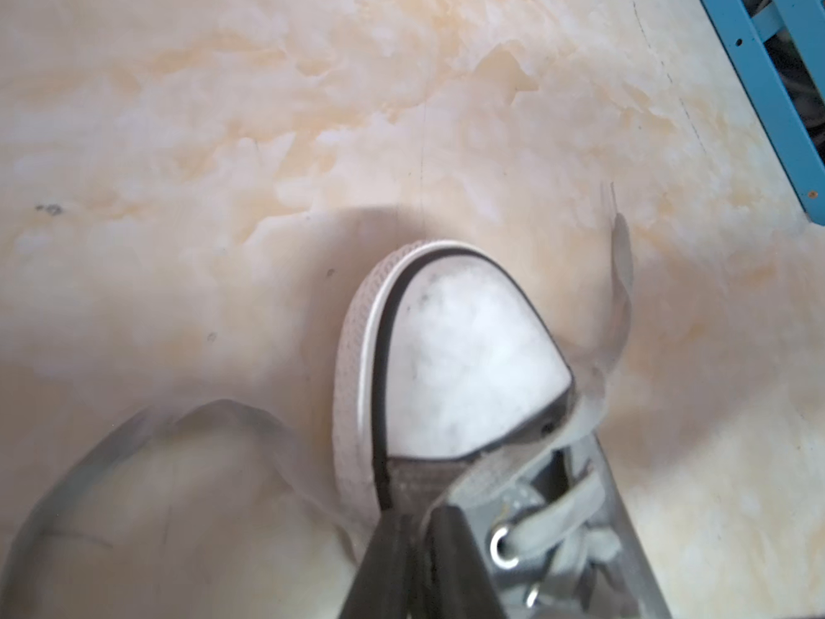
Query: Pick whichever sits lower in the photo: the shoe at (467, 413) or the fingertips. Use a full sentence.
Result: The fingertips are lower in the photo.
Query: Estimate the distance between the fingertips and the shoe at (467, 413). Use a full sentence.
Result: The straight-line distance between the gripper tips and the shoe at (467, 413) is 2.9 centimetres.
